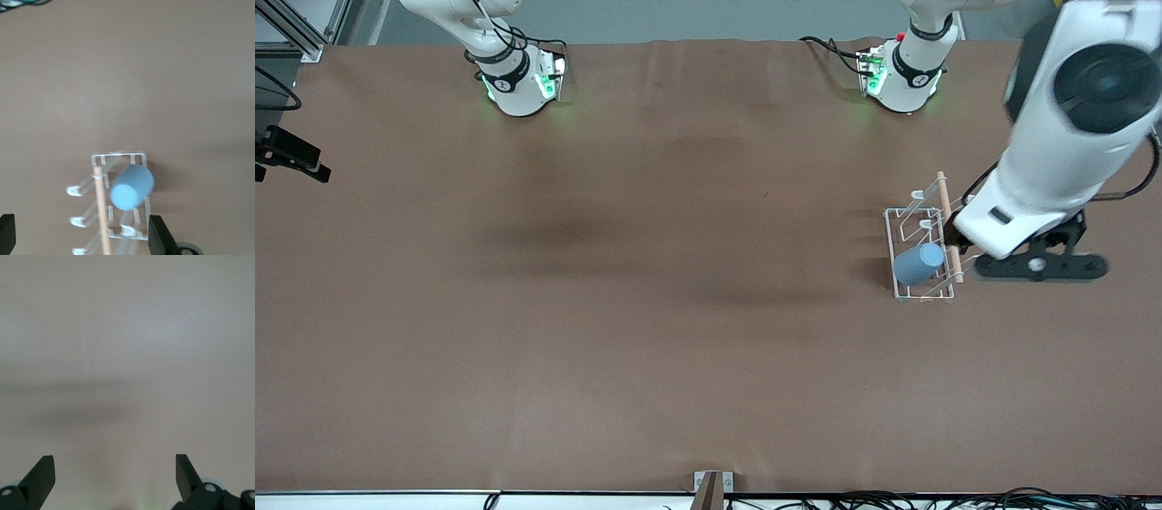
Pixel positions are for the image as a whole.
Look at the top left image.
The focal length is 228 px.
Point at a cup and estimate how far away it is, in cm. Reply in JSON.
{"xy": [132, 187], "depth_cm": 41.6}
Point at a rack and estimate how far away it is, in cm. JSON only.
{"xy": [119, 157], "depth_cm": 57.9}
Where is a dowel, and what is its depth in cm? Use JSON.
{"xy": [103, 234], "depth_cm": 43.1}
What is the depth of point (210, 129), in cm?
50.1
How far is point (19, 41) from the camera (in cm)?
61.2
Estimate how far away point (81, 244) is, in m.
0.665
